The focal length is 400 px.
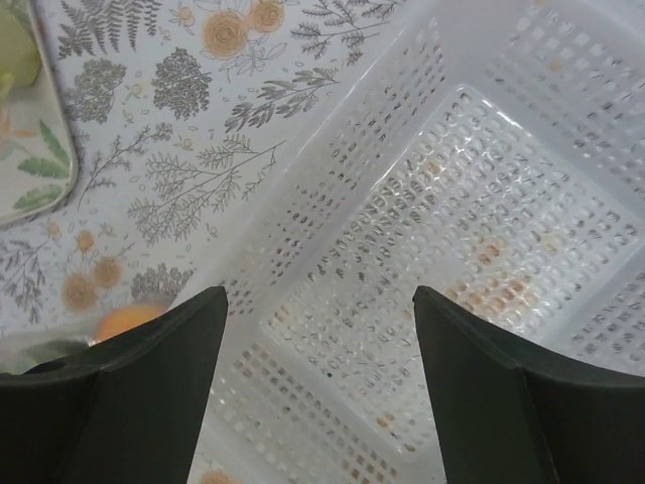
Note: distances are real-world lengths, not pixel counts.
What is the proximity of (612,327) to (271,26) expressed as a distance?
371 millimetres

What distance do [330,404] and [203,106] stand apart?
290 mm

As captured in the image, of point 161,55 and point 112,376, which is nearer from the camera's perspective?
point 112,376

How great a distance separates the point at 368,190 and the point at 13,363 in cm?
41.5

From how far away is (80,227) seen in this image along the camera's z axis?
0.389 metres

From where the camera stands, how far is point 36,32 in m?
0.365

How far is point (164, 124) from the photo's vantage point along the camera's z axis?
1.190ft

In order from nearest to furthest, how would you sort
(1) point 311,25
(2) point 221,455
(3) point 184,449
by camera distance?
(3) point 184,449
(2) point 221,455
(1) point 311,25

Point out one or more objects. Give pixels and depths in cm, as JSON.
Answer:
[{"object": "basket", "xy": [484, 202], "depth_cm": 31.6}]

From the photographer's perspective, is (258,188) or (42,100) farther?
(42,100)

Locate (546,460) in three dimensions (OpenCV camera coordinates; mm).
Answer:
(37, 35, 64)

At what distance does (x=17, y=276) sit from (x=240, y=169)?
0.270m

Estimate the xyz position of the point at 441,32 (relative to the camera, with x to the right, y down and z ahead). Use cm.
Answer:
(7.2, -12.9, 23.7)

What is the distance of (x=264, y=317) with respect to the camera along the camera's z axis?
35.9 centimetres

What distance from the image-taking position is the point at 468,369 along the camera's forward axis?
0.095 meters

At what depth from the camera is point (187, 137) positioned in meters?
0.360

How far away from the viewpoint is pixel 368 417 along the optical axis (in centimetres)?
34.9

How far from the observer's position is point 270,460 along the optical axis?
0.281m
